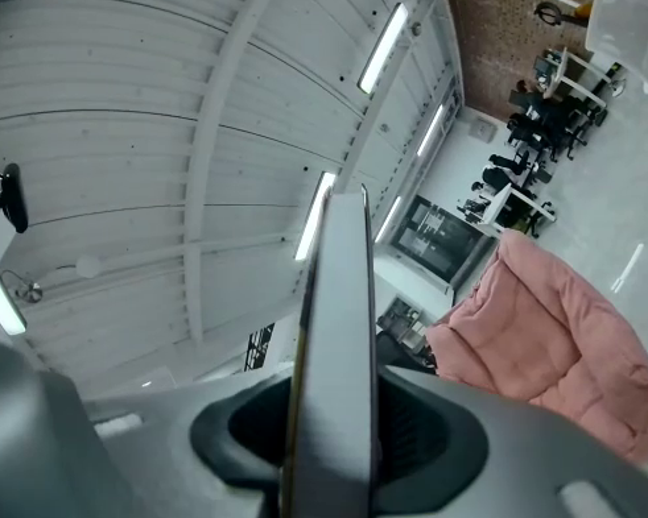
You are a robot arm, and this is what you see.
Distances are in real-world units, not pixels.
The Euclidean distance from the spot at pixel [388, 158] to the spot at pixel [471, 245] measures 3.39 m.
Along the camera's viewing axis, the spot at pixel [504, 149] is 3.64 m out.
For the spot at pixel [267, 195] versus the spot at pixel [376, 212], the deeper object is the spot at pixel [376, 212].
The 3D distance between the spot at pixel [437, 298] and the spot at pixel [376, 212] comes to 2.62 m.
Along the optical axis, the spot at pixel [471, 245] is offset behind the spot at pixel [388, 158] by 0.89 m.
